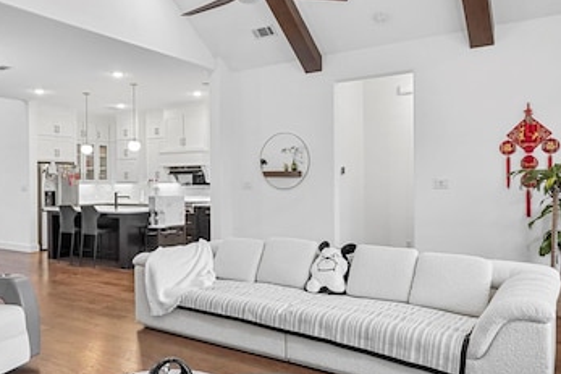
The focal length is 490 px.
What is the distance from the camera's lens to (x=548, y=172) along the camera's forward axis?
453cm

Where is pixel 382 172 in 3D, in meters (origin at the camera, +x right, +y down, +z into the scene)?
(1.50, -0.22, 7.35)

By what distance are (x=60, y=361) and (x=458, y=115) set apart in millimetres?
4466

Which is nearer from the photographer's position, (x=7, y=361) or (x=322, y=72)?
(x=7, y=361)

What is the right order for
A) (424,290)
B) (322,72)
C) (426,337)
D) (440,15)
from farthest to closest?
(322,72) → (440,15) → (424,290) → (426,337)

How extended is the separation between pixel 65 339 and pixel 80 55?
3.42 metres

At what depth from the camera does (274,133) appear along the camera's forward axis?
21.6 ft

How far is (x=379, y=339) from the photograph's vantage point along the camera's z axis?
292 cm

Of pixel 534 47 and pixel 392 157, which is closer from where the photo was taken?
pixel 534 47

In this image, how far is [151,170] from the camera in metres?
10.4

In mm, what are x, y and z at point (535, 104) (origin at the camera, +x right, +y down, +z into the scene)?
(2519, -820, 4983)

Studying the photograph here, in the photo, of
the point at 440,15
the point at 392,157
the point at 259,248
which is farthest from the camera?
the point at 392,157

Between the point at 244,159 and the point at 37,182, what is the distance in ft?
14.6

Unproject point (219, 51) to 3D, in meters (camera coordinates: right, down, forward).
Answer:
(-0.85, -1.84, 6.53)

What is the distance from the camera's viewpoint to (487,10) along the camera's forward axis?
15.6 ft

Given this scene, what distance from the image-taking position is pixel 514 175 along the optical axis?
5053 millimetres

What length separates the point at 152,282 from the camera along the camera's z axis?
3.87m

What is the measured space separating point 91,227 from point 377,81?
192 inches

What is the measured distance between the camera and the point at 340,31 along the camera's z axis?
18.8 ft

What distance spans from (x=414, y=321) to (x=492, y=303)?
1.54 feet

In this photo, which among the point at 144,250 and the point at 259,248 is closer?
the point at 259,248

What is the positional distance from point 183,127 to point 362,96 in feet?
13.3

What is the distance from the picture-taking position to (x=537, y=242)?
197 inches
